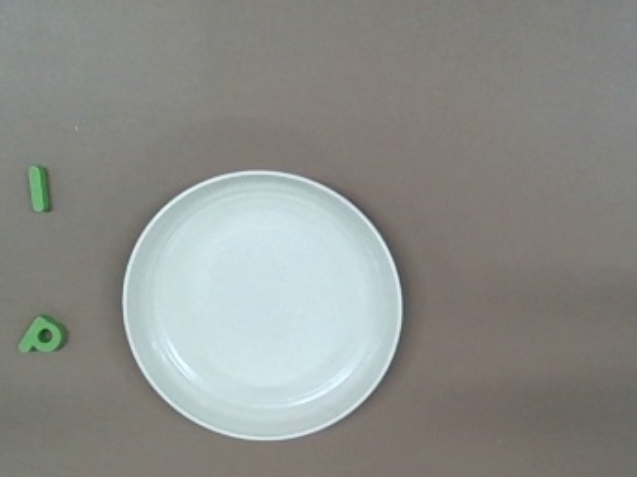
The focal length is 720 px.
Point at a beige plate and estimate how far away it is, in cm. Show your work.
Pixel: (262, 304)
Edge pixels: (122, 306), (402, 306)
Size in the image = 402 - 122 = 280 px
Actual size ≈ 19.9 cm
Distance from the camera = focal length · actual size / size in the image = 720 · 19.9 / 280 = 51.2 cm
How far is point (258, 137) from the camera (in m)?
0.502
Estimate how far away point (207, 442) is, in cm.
56.0
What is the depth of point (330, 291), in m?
0.526
